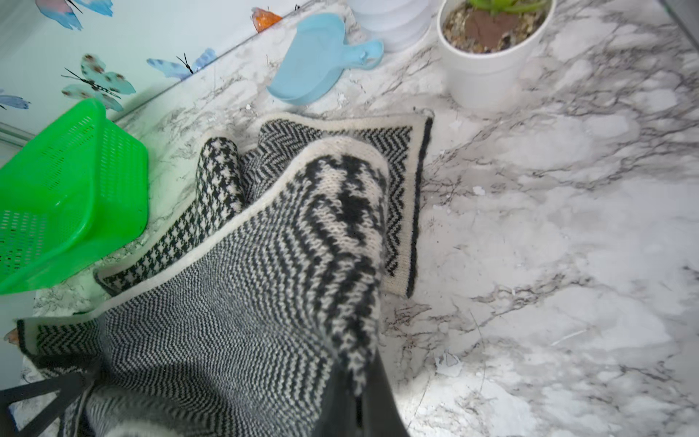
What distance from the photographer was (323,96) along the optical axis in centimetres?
37.1

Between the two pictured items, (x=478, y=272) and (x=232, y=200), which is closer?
(x=478, y=272)

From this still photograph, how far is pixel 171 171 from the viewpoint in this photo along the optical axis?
0.458 metres

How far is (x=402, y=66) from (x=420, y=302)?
0.287m

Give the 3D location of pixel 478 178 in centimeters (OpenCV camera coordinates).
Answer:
(14.0, -4.0, 26.8)

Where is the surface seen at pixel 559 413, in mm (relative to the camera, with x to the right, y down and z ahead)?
(175, 154, 204)

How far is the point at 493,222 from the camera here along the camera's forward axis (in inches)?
9.99

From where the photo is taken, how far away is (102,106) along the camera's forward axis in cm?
42.1

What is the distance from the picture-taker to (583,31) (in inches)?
10.42

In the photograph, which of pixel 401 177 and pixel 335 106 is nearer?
pixel 401 177

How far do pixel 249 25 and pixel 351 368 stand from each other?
605 millimetres

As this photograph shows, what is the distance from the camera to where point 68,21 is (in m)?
0.428

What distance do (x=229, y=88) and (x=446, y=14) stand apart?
390 millimetres

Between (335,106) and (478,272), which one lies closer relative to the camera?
(478,272)

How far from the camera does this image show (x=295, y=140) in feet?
1.061

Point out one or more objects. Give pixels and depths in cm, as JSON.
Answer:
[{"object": "small succulent pot", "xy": [487, 56], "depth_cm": 20.5}, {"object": "green basket", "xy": [68, 182], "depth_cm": 53.2}, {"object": "blue scoop", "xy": [318, 65], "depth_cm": 37.8}]

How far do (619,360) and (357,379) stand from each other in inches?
10.27

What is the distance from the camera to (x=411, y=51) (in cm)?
33.6
